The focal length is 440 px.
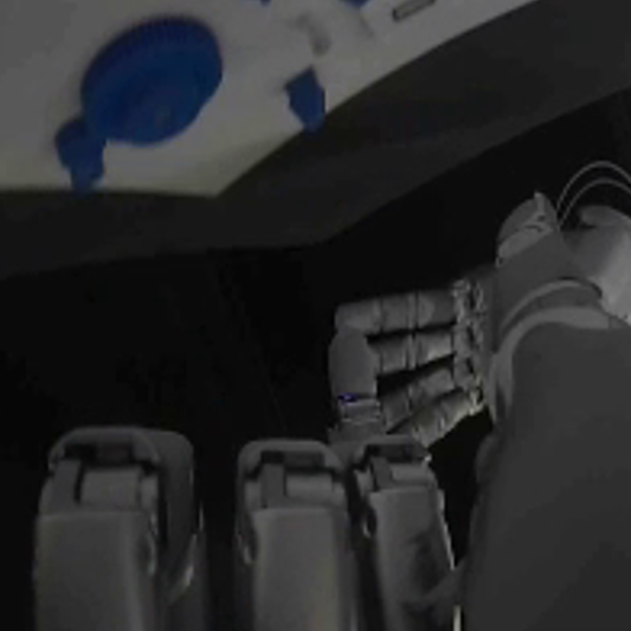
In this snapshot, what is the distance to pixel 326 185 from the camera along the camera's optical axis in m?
0.489

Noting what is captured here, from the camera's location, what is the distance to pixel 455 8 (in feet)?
0.734

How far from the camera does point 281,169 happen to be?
38.4 cm

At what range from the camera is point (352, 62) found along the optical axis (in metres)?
0.261

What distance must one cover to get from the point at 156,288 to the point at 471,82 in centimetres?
53.2

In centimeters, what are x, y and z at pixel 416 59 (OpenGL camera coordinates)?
(6.3, 14.8, -28.8)

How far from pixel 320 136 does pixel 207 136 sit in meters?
0.111

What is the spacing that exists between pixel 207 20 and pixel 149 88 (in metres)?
0.033

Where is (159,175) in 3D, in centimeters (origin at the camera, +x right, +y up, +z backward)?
(-10.4, 7.4, -28.1)

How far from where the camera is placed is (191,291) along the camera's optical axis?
2.447 ft

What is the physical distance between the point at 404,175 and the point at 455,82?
241mm

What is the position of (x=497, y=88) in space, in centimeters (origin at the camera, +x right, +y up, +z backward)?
(17.3, 19.4, -40.0)

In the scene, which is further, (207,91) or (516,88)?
(516,88)

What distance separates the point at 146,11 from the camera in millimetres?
154

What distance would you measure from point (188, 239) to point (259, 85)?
0.699 feet

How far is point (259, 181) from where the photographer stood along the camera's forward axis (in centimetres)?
38.5

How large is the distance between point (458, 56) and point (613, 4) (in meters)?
0.138

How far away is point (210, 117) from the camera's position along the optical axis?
0.249 meters

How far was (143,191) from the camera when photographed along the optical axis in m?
0.291
